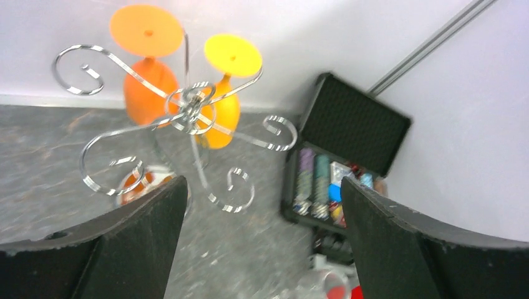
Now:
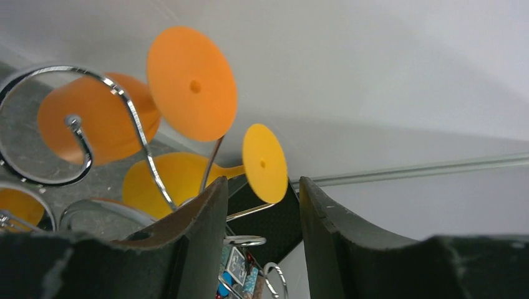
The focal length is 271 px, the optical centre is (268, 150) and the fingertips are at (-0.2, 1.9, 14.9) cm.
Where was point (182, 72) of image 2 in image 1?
[136, 29]
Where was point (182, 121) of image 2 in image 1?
[145, 52]
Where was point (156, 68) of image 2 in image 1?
[117, 33]
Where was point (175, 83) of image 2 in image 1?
[134, 36]
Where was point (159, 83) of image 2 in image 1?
[123, 40]
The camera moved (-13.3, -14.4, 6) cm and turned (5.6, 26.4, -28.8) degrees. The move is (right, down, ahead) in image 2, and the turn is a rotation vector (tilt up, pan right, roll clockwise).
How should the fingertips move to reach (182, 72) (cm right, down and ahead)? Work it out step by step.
Match in image 1: (136, 29)
Lens distortion: small
With the camera's turn undone = (136, 29) rotated by (-5.6, -26.4, 28.8) degrees = (51, -73)
Parallax in y = -73 - 72 = -145 px
Pixels from centre = -73 - 150 = -223 px
Depth = (focal length · move down - pixels from centre · move ahead) / parallax = (271 · (-14.4) - (-223) · 6) / (-145) = (-3902.4 - (-1338)) / (-145) = -2564.4 / (-145) = 17.7 cm
Right of the camera = (x - centre x) · depth / focal length = (182 - 268) · 17.7 / 271 = -5.6 cm
Down from the camera = (y - centre y) · depth / focal length = (72 - 150) · 17.7 / 271 = -5.1 cm
Offset = (right, down, depth) - fingertips = (-5.6, -5.1, 17.7) - (-0.2, 1.9, 14.9) = (-5.4, -7.0, 2.8) cm
Between the fingers? no
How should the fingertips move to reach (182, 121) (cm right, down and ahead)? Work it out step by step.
Match in image 1: (145, 52)
Lens distortion: small
With the camera's turn undone = (145, 52) rotated by (-5.6, -26.4, 28.8) degrees = (46, -43)
Parallax in y = -43 - 121 = -164 px
Pixels from centre = -43 - 150 = -193 px
Depth = (focal length · move down - pixels from centre · move ahead) / parallax = (271 · (-14.4) - (-193) · 6) / (-164) = (-3902.4 - (-1158)) / (-164) = -2744.4 / (-164) = 16.7 cm
Right of the camera = (x - centre x) · depth / focal length = (182 - 268) · 16.7 / 271 = -5.3 cm
Down from the camera = (y - centre y) · depth / focal length = (121 - 150) · 16.7 / 271 = -1.8 cm
Offset = (right, down, depth) - fingertips = (-5.3, -1.8, 16.7) - (-0.2, 1.9, 14.9) = (-5.1, -3.7, 1.8) cm
Between the fingers? no
